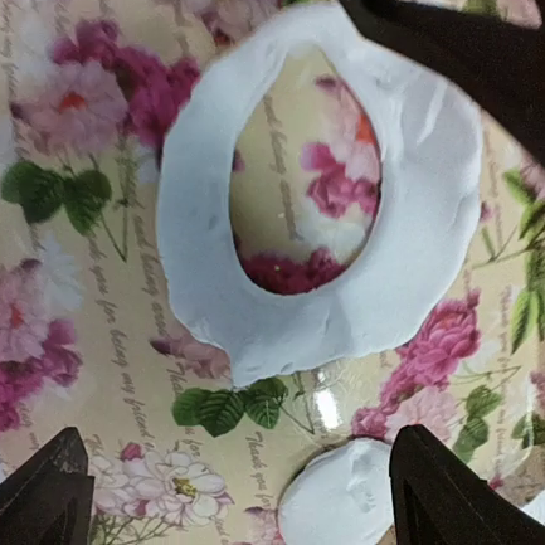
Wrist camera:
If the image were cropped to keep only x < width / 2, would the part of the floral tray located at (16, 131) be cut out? no
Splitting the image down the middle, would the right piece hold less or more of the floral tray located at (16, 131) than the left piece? less
